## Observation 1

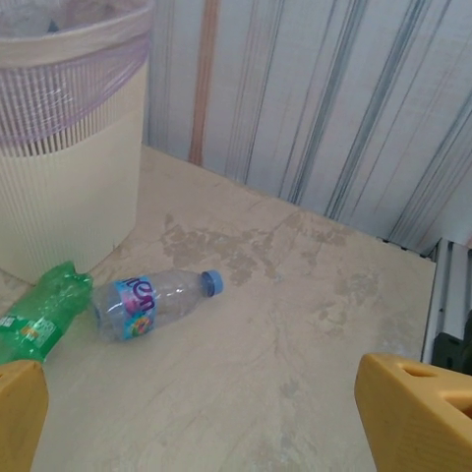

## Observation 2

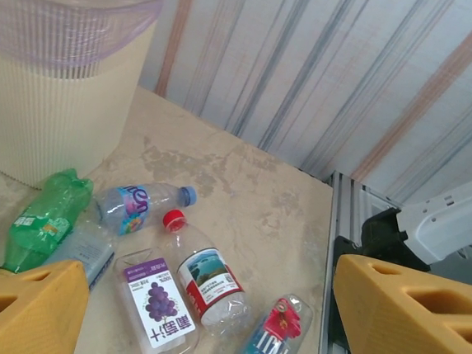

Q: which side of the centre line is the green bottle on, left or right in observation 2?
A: left
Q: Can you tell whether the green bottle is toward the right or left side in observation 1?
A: left
